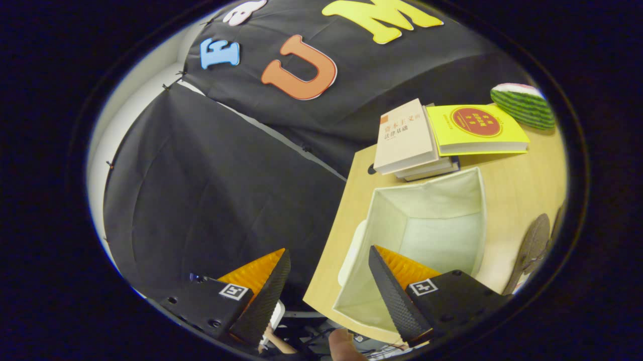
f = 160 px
Tell me the distance from the viewpoint to the surface at 339,102. 593 mm
Seen from the camera, which is farther off, the pale fabric storage box at pixel 427,220 or the surface at 299,160? the surface at 299,160
Is the surface at 404,249 nearer the camera than the surface at 318,171 is? yes
In this image, is the surface at 198,199 over 270 mm away from the camera? yes
please estimate depth for the surface at 295,269 856 mm
what is distance between the surface at 198,199 and the pale fabric storage box at pixel 427,220 959 mm
